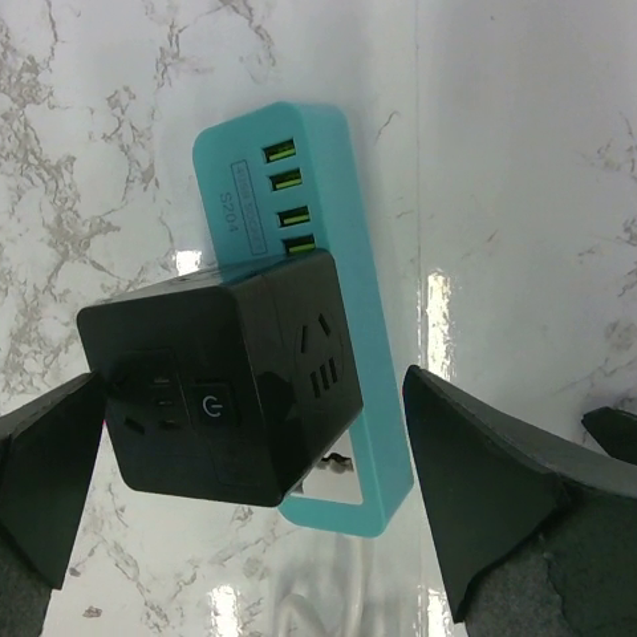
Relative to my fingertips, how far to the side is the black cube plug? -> left 6 mm
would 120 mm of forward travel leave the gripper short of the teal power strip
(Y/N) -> N
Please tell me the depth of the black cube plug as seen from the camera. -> ~131 mm
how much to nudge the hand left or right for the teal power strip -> right 8 mm
